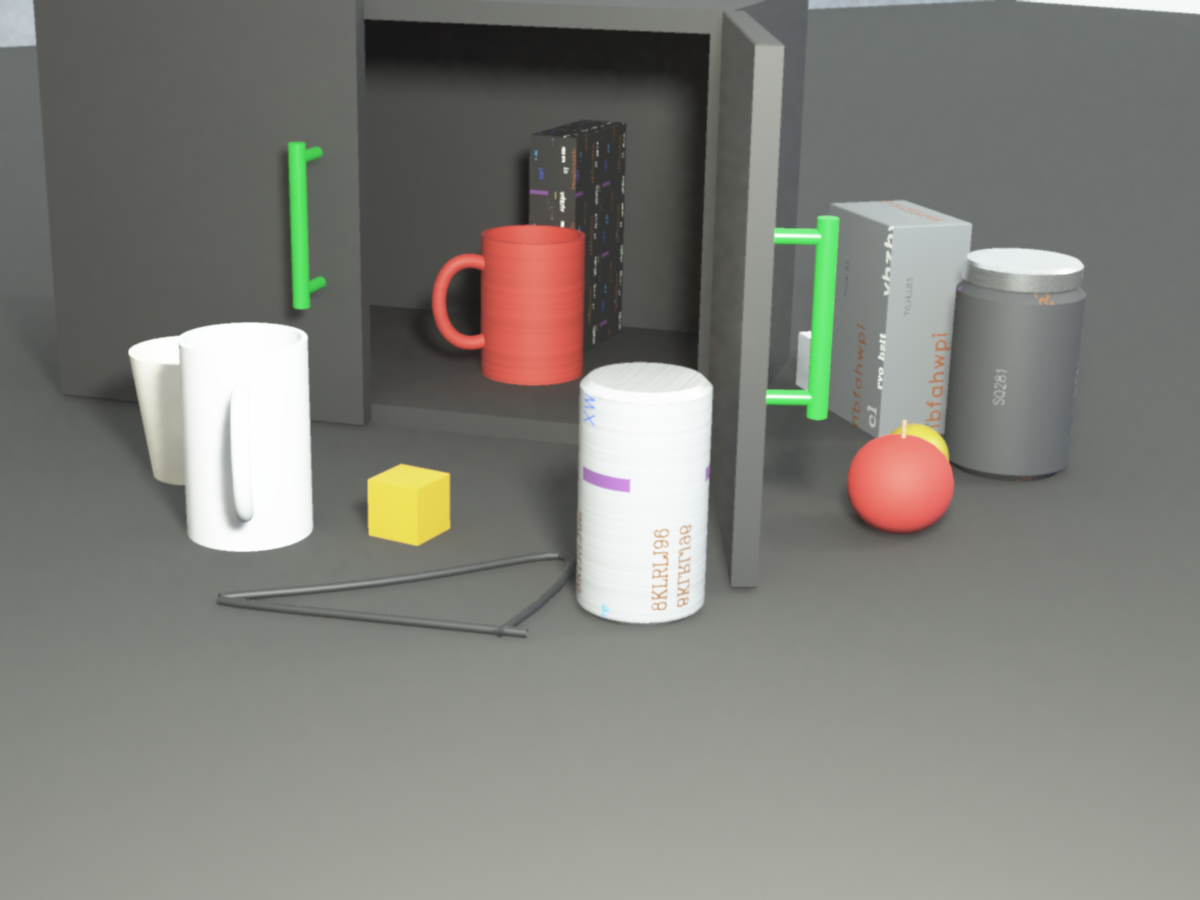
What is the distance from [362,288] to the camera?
3.913 ft

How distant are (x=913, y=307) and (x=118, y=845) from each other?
27.00 inches

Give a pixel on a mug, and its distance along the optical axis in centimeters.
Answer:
[246,435], 94.3 centimeters

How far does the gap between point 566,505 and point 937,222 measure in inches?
12.83

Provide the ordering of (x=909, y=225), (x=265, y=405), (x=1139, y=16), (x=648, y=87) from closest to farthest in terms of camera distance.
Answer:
(x=265, y=405), (x=909, y=225), (x=648, y=87), (x=1139, y=16)

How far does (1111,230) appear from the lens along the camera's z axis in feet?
6.54

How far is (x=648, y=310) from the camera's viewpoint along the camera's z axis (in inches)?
57.00

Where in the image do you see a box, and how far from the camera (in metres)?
[588, 206], 1.340 metres

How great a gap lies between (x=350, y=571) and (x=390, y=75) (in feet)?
1.98

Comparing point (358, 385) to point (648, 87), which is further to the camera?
point (648, 87)

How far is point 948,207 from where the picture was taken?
211.4cm

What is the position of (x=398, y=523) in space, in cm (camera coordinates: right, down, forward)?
(-11.3, 4.1, 101.2)

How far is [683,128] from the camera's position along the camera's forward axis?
4.586ft

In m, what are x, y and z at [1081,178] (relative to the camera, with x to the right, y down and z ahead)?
(0.627, -0.354, 2.348)

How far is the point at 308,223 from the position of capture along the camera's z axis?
3.894 feet

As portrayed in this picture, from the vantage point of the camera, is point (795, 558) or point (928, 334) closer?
point (795, 558)

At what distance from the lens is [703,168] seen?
1402 mm

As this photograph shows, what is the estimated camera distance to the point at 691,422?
878 mm

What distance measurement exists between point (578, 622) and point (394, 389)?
400 mm
